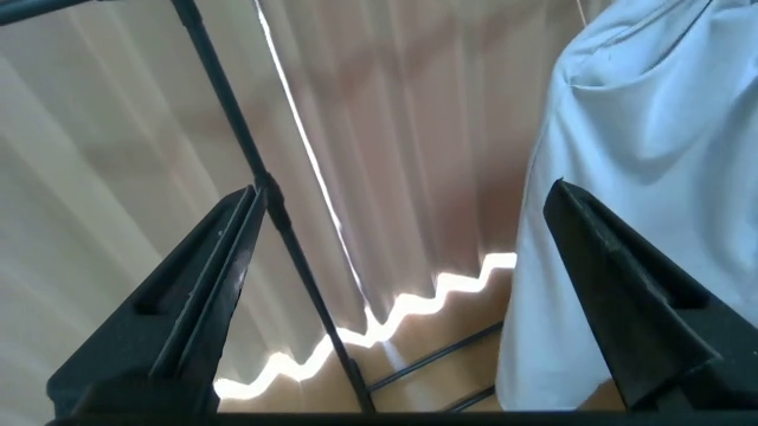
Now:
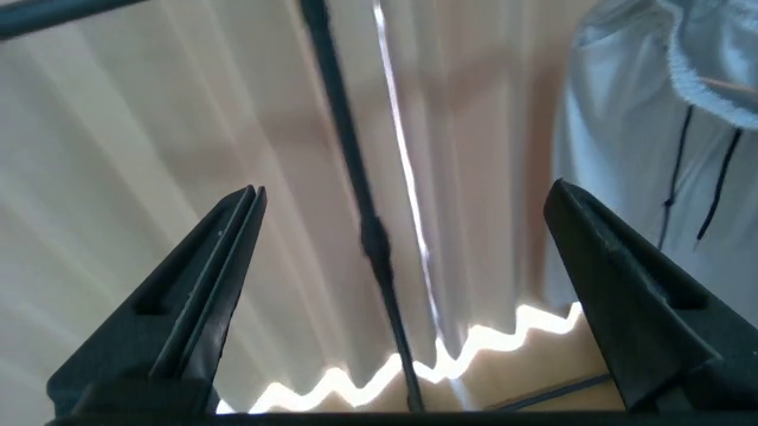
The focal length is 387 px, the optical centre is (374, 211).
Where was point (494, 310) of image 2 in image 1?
[416, 279]
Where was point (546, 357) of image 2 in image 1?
[464, 313]
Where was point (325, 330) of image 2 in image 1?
[261, 312]
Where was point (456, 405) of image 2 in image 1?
[389, 365]
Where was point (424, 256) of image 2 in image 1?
[338, 227]
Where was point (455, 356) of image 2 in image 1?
[382, 321]
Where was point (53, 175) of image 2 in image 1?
out of view
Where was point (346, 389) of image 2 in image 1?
[289, 368]
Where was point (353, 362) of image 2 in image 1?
[293, 342]
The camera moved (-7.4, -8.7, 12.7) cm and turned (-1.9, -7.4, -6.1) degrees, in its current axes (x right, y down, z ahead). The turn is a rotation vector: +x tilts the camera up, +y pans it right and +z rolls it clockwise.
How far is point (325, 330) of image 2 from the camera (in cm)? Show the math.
Match in image 1: (261, 312)
Lens distortion: small
Without the rotation = (261, 312) rotated by (1.9, 7.4, 6.1) degrees = (305, 286)
Disparity in y = 286 - 330 = -44 px
Pixels from centre = 286 - 211 = 75 px
Depth = (focal length · move down - pixels from centre · move ahead) / disparity = (387 · (-8.7) - 75 · 12.7) / (-44) = (-3366.9 - 952.5) / (-44) = -4319.4 / (-44) = 98.2 cm
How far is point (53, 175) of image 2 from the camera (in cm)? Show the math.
Match in image 1: out of view, so can't triangulate
Depth ≈ 59.6 cm
